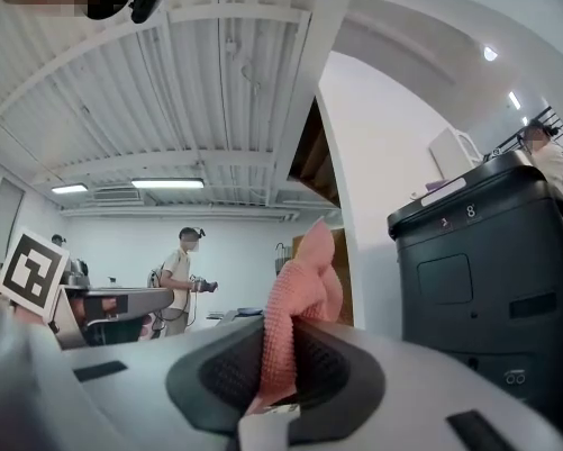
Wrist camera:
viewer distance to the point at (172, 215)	3.31 meters
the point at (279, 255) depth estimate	2.00 meters
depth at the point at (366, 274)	0.69 meters
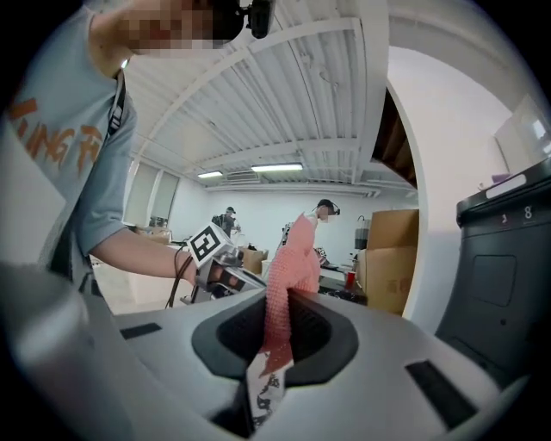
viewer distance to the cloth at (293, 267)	0.10 meters
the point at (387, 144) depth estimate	1.40 meters
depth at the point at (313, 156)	2.54 meters
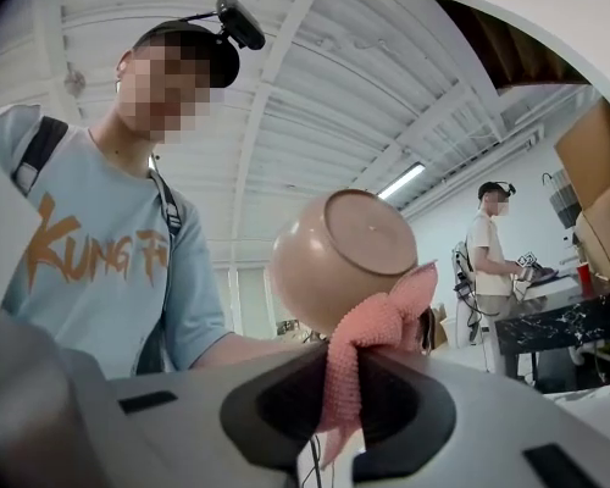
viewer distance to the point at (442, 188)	2.61 meters
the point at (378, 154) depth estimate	2.32 meters
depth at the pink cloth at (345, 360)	0.09 meters
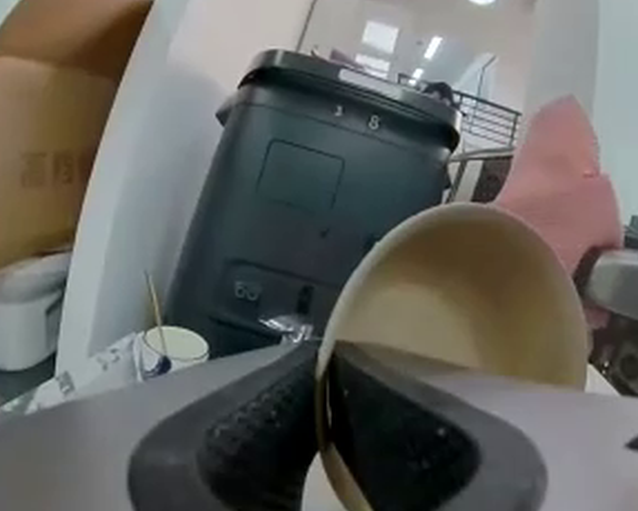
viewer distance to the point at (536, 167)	0.14 meters
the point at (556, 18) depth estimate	0.47 meters
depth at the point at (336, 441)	0.11 meters
